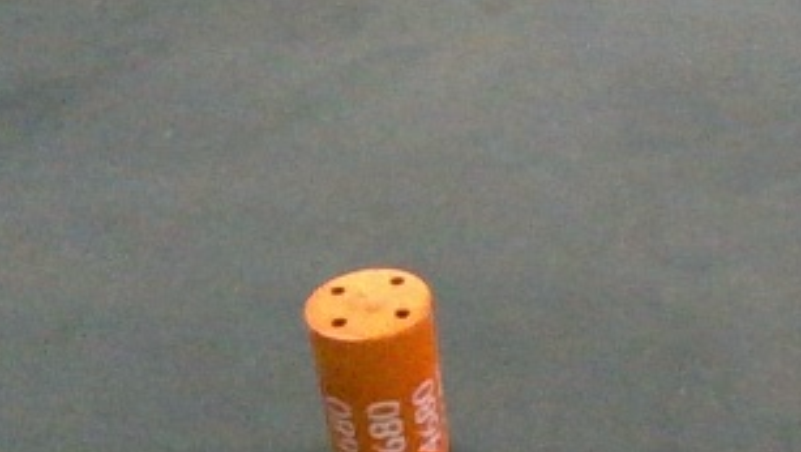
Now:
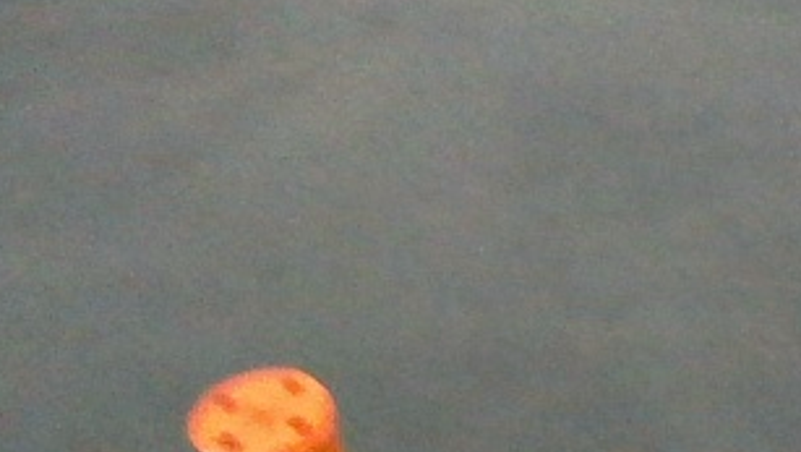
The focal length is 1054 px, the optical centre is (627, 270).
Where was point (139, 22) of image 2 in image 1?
out of view
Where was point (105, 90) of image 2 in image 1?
[241, 49]
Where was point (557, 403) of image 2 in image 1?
[639, 342]
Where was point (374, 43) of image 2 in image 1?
[491, 22]
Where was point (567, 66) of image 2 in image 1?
[673, 53]
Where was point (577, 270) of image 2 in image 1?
[668, 230]
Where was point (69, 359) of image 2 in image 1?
[195, 270]
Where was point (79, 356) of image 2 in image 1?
[204, 269]
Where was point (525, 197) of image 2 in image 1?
[624, 164]
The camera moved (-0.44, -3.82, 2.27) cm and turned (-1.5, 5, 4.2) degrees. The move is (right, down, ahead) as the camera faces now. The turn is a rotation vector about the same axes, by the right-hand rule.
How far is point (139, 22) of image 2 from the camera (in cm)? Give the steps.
Same point in image 1: out of view, so can't triangulate
Depth ≈ 92.4 cm
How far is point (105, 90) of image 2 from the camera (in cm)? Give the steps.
Same point in image 1: (241, 49)
Lens distortion: small
With the camera's turn undone = (241, 49) rotated by (1.5, -5, -4.2) degrees = (113, 45)
Disparity in y = 45 - 90 = -45 px
Pixels from centre = 45 - 270 = -225 px
Depth = (focal length * move down - pixels from centre * move ahead) / disparity = (1054 * (-3.82) - (-225) * 2.27) / (-45) = (-4026.28 - (-510.75)) / (-45) = -3515.53 / (-45) = 78.1 cm
